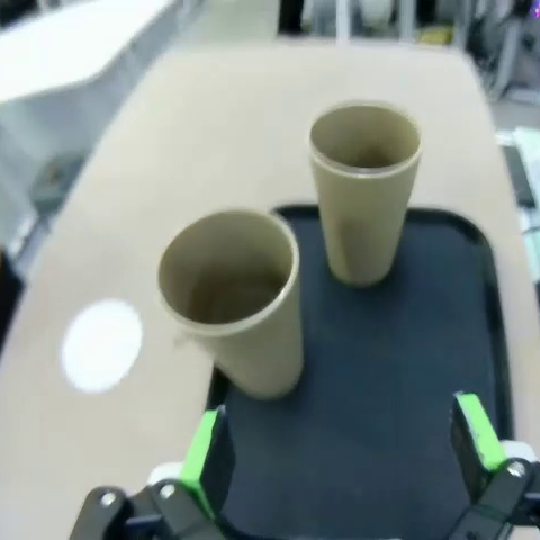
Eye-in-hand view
Which half of the frame is the better place to drop a tool that must not touch the tan paper cup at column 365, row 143, right or left? Answer in JSON. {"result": "left"}
Trimming one side off the image so that the tan paper cup is cut out, which side goes, the left or right? Answer in JSON. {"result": "right"}
